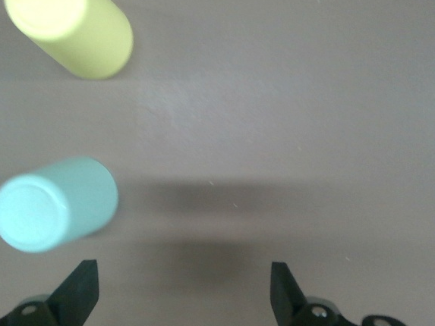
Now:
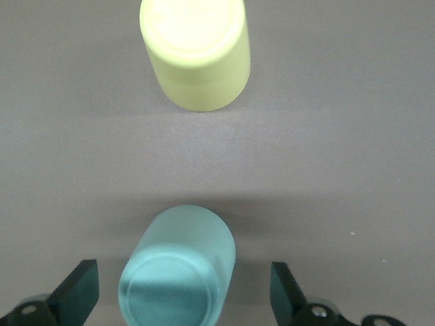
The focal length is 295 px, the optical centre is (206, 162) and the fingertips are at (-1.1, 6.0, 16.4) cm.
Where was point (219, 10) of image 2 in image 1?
out of view
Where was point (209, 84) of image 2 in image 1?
[77, 56]
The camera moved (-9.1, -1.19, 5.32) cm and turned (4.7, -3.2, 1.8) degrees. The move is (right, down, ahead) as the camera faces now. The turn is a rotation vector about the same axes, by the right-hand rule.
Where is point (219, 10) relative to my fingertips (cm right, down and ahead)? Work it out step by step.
Match in image 1: out of view, so can't triangulate
Estimated depth ≈ 15.2 cm
Right of the camera = (x − centre x) × depth / focal length = (219 − 206) × 15.2 / 295 = 0.7 cm
Down from the camera = (y − centre y) × depth / focal length = (10 − 162) × 15.2 / 295 = -7.8 cm
Offset = (right, down, depth) − fingertips = (0.7, -7.8, 15.2) − (-1.1, 6.0, 16.4) = (1.8, -13.8, -1.2) cm
Between the fingers? no
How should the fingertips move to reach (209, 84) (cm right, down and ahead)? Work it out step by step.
Match in image 1: (77, 56)
Lens distortion: small
Without the rotation = (77, 56) rotated by (-4.7, 3.2, -1.8) degrees = (96, 88)
Disparity in x = 96 − 209 = -113 px
Pixels from centre = 96 − 206 = -110 px
Depth = (focal length × move right − pixels from centre × move ahead) / disparity = (295 × (-9.1) − (-110) × 5.32) / (-113) = (-2684.5 − (-585.2)) / (-113) = -2099.3 / (-113) = 18.6 cm
Right of the camera = (x − centre x) × depth / focal length = (209 − 206) × 18.6 / 295 = 0.2 cm
Down from the camera = (y − centre y) × depth / focal length = (84 − 162) × 18.6 / 295 = -4.9 cm
Offset = (right, down, depth) − fingertips = (0.2, -4.9, 18.6) − (-1.1, 6.0, 16.4) = (1.3, -10.9, 2.2) cm
Between the fingers? no
